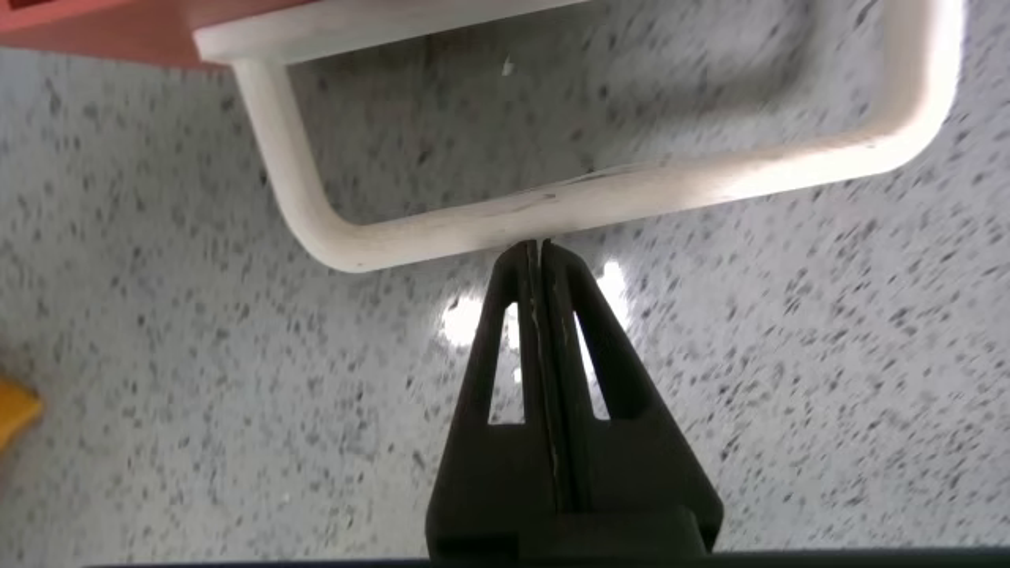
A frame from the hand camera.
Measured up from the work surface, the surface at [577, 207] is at 45 mm.
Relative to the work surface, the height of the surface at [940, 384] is 0 mm.
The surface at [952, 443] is 0 mm above the work surface.
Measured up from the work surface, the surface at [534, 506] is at 104 mm.
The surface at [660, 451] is 99 mm above the work surface.
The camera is 156 mm above the work surface.
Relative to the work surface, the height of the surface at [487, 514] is 105 mm.
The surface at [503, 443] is 94 mm above the work surface.
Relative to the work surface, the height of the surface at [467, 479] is 100 mm.
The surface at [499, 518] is 105 mm above the work surface.
